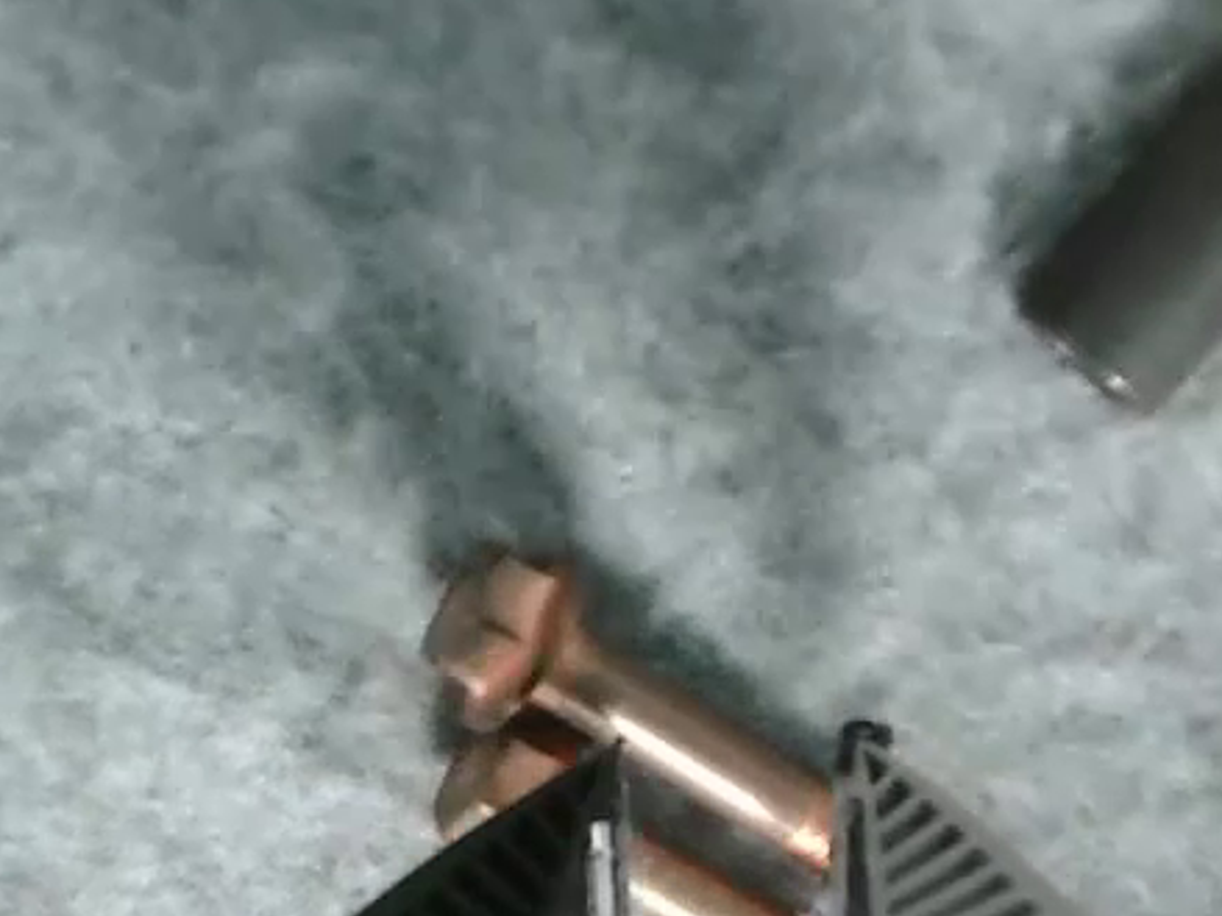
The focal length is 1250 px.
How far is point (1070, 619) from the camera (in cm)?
15.3
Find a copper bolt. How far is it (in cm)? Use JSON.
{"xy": [508, 636], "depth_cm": 13.3}
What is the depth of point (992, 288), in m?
0.14
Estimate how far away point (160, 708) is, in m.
0.14
